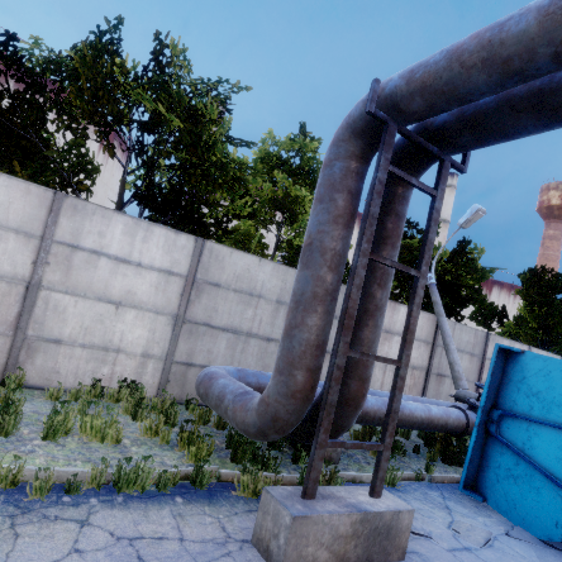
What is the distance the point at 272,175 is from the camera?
57.8ft

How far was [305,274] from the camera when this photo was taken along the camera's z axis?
4.90 m

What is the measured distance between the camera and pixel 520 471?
681cm

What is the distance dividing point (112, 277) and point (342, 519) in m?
6.27

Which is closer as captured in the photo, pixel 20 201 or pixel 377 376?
pixel 20 201

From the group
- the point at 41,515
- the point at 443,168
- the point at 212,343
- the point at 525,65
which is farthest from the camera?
the point at 212,343

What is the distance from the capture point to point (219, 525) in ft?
14.4

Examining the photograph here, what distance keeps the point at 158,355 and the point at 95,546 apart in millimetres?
5340

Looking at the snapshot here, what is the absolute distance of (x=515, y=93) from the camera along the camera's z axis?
416cm

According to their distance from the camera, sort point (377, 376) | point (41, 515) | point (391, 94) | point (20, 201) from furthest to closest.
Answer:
point (377, 376) → point (20, 201) → point (391, 94) → point (41, 515)

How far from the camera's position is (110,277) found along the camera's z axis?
815cm

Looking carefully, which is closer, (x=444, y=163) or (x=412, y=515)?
(x=412, y=515)

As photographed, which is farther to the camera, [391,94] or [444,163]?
[444,163]

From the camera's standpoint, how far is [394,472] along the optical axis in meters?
7.44

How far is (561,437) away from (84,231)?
899 centimetres

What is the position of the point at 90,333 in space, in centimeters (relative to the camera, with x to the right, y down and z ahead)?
(-383, 106, 798)

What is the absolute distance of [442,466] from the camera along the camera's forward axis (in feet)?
30.6

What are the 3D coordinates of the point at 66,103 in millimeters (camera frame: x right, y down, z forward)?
(-5799, -4782, 10794)

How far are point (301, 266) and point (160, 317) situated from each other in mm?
4816

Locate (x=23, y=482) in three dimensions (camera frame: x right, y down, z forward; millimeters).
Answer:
(-2786, 2182, 4252)

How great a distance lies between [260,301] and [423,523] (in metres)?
5.66

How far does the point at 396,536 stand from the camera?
456 cm

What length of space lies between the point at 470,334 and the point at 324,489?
38.7 feet
